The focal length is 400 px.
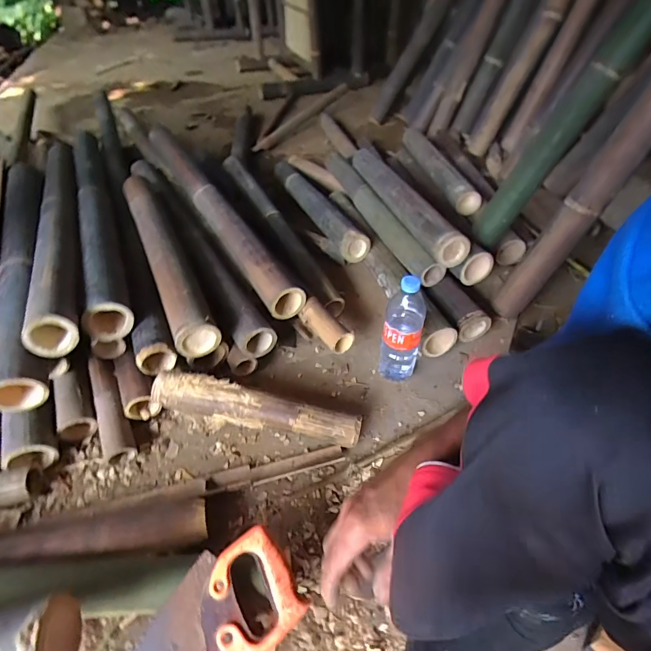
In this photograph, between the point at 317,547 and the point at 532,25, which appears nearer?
the point at 317,547

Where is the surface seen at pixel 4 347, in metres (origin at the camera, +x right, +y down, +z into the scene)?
(-0.498, 0.034, 0.615)

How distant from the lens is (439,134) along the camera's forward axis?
1321 mm

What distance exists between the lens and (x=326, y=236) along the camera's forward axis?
997mm

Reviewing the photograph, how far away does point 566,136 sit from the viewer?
0.71 m

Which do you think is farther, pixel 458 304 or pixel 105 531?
pixel 458 304

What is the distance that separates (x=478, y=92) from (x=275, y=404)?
1.11 meters

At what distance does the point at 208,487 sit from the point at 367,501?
351 millimetres

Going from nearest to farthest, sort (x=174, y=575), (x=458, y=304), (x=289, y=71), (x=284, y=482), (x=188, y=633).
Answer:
1. (x=188, y=633)
2. (x=174, y=575)
3. (x=284, y=482)
4. (x=458, y=304)
5. (x=289, y=71)

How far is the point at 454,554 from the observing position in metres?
0.27

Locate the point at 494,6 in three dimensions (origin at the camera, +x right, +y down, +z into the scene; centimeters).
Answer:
(44.7, -84.3, 104.5)

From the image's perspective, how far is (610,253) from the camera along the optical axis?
0.805 ft

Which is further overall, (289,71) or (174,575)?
(289,71)

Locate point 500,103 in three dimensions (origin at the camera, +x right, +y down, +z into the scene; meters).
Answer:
(0.524, -0.664, 1.183)

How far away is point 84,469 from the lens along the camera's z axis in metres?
0.65

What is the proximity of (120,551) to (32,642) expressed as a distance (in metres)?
0.17

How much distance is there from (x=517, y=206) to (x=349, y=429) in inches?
22.45

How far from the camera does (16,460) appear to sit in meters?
0.61

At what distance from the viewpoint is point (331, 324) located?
2.488 ft

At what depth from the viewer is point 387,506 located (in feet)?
1.15

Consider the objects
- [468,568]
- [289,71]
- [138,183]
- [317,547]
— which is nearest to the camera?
[468,568]

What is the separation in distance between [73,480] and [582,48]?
1.42 metres

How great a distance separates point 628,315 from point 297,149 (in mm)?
1494
